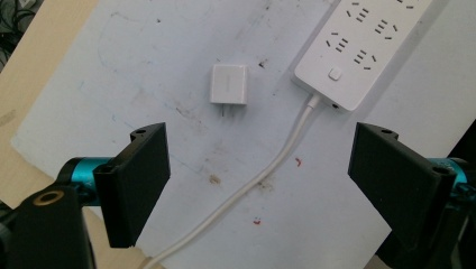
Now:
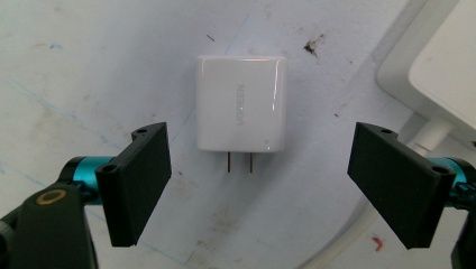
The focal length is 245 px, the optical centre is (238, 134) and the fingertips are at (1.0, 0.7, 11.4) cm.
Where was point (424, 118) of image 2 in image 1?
[312, 95]
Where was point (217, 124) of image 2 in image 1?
[218, 91]
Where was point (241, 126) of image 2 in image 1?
[228, 92]
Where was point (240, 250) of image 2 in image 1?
[227, 165]
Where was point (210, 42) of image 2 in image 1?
[218, 61]
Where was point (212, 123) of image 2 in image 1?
[216, 90]
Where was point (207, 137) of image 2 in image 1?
[214, 96]
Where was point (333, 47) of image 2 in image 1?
[271, 65]
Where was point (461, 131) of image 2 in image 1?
[325, 99]
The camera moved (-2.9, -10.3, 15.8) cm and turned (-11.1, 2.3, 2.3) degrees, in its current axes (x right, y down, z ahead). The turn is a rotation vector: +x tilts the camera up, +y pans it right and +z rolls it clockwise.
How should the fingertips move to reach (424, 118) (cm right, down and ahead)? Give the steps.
In image 1: (312, 95)
Lens distortion: small
With the camera's turn undone = (312, 95) rotated by (11.1, -2.3, -2.3) degrees = (302, 42)
Shift in x = 302 − 424 = -122 px
Pixels from centre = 302 − 238 = 64 px
Depth = (focal length × move right − pixels from centre × move ahead) / shift = (245 × (-2.9) − 64 × 15.8) / (-122) = (-710.5 − 1011.2) / (-122) = -1721.7 / (-122) = 14.1 cm
Right of the camera ≈ 10.9 cm
Down from the camera ≈ -1.0 cm
Offset = (right, down, depth) − fingertips = (10.9, -1.0, 14.1) − (1.0, 0.7, 11.4) = (9.9, -1.7, 2.7) cm
Would closing now pinch that exact spot? no
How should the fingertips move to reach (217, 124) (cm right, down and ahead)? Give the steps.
In image 1: (218, 91)
Lens distortion: small
With the camera's turn undone = (218, 91) rotated by (11.1, -2.3, -2.3) degrees = (204, 40)
Shift in y = 40 − 124 = -84 px
Pixels from centre = 40 − 134 = -94 px
Depth = (focal length × move down − pixels from centre × move ahead) / shift = (245 × (-10.3) − (-94) × 15.8) / (-84) = (-2523.5 − (-1485.2)) / (-84) = -1038.3 / (-84) = 12.4 cm
Right of the camera = (x − centre x) × depth / focal length = (217 − 238) × 12.4 / 245 = -1.1 cm
Down from the camera = (y − centre y) × depth / focal length = (124 − 134) × 12.4 / 245 = -0.5 cm
Offset = (right, down, depth) − fingertips = (-1.1, -0.5, 12.4) − (1.0, 0.7, 11.4) = (-2.1, -1.2, 1.0) cm
Would closing now pinch that exact spot? maybe
